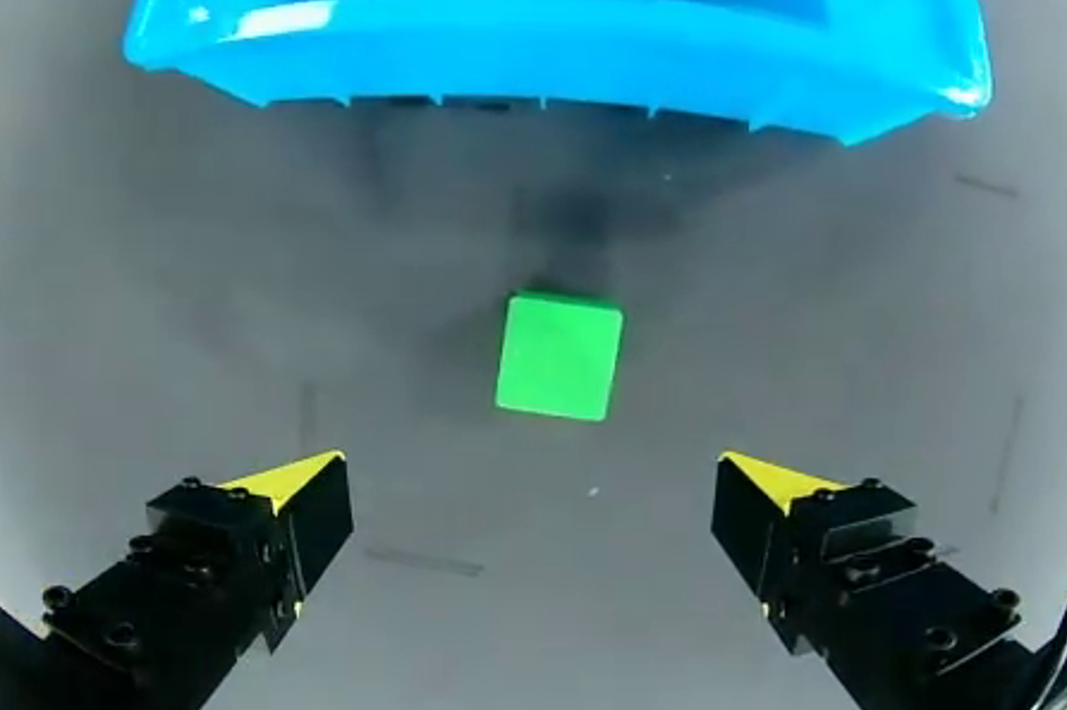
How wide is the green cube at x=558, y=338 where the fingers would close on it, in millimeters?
29mm

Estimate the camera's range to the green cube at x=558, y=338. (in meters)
0.129m

